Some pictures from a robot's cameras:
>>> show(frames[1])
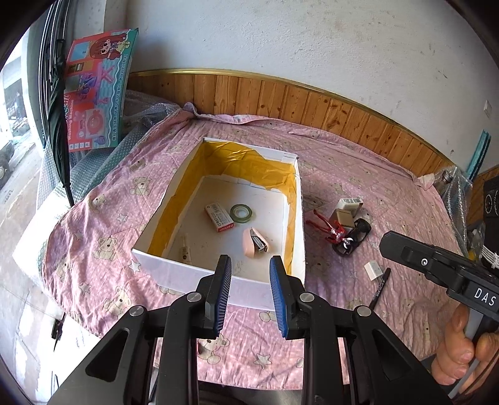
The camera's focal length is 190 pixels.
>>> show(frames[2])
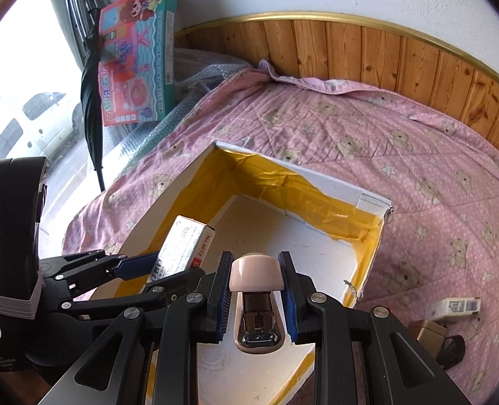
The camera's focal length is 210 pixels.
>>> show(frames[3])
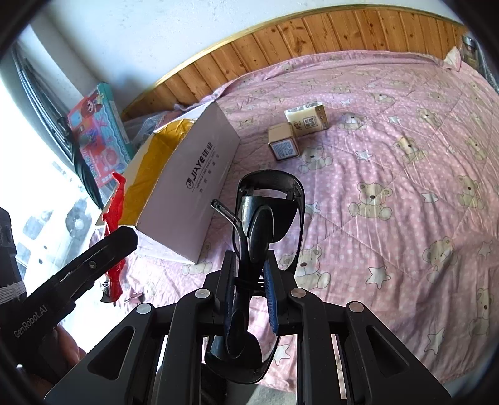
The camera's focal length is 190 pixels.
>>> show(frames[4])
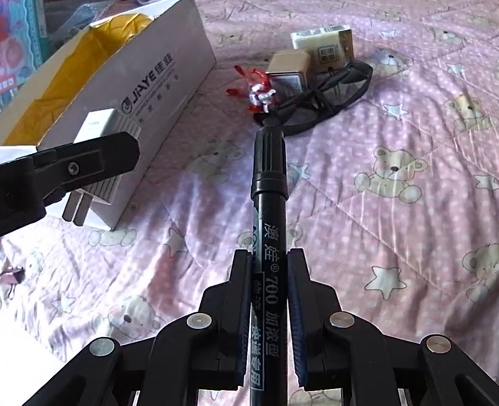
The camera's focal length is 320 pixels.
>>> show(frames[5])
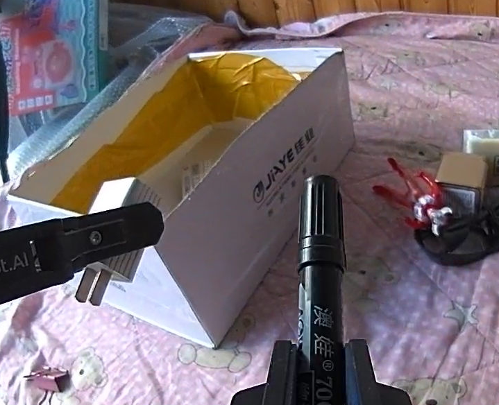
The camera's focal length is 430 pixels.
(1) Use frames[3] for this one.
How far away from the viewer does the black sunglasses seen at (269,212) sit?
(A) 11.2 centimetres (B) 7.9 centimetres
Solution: A
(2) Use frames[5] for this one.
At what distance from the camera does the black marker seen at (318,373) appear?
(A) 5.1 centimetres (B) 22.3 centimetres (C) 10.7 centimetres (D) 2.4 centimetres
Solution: C
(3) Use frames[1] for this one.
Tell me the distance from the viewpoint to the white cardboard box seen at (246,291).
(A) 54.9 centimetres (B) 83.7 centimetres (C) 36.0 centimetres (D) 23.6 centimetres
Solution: D
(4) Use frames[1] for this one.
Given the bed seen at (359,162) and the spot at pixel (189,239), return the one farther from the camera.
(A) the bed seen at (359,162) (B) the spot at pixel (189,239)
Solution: A
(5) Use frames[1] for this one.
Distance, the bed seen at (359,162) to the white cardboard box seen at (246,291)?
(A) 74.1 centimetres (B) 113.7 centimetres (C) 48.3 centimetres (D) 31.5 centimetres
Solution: A
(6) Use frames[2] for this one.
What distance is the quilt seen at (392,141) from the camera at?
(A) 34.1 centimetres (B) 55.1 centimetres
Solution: A
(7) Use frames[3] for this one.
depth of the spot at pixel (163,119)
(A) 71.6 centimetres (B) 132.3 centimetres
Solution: A
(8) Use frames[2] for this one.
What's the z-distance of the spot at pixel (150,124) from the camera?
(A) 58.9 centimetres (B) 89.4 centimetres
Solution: A
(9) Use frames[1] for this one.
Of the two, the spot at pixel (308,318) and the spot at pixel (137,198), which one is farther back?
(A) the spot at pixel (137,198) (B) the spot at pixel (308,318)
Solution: A
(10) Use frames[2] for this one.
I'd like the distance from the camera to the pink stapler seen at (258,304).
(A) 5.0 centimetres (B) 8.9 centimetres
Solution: B
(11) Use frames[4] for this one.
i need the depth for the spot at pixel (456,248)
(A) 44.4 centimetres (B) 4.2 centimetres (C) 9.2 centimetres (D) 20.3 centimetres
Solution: D
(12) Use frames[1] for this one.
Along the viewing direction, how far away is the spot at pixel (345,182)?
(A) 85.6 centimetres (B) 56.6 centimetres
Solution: B
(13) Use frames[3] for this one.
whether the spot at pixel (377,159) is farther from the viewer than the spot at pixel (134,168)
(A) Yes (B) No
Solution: B
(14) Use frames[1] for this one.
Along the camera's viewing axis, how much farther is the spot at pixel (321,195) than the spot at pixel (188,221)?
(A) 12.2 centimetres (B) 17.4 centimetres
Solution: A
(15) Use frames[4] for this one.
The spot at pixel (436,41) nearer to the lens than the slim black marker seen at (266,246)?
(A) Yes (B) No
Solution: B
